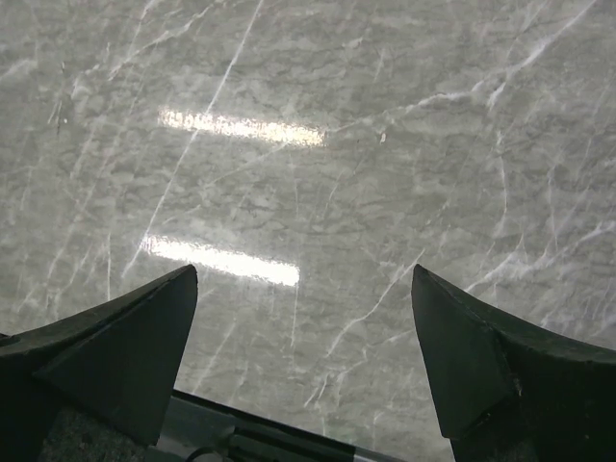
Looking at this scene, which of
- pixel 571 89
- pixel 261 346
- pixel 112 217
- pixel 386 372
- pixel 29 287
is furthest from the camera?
pixel 29 287

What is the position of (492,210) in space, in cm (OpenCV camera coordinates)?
(14.3, -1.5, 30.5)

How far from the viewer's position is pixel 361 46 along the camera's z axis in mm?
318

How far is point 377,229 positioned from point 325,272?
61 mm

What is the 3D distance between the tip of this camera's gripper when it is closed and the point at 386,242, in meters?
0.189

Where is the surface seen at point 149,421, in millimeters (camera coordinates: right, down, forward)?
(-48, 56, 108)

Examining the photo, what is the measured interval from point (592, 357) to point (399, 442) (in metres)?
0.326

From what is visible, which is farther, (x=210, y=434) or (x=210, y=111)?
(x=210, y=434)

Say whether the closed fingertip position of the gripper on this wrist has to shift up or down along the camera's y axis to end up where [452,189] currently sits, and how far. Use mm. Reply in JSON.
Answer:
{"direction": "up", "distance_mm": 51}

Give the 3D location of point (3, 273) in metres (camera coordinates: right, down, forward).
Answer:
(-0.360, 0.052, 0.431)

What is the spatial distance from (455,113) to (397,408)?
26.0 cm

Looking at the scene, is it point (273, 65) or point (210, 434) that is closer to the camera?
point (273, 65)

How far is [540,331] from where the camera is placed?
0.279 ft

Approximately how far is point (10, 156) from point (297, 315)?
14.37 inches

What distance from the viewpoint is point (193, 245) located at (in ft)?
1.214

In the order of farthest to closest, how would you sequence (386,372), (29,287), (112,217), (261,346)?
(29,287) > (112,217) > (261,346) > (386,372)

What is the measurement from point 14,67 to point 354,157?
15.01 inches

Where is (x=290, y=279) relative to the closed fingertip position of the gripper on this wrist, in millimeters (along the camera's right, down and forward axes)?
(-18, 28, 201)

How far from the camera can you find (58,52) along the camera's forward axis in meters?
0.388

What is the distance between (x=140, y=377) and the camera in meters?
0.103

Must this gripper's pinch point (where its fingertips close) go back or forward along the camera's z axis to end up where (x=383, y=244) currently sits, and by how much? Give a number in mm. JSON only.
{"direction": "forward", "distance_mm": 178}

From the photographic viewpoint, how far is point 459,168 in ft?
1.010

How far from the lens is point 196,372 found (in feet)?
1.252

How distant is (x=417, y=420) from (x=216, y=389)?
0.196m

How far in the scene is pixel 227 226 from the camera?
0.360 m

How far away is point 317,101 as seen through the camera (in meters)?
0.330
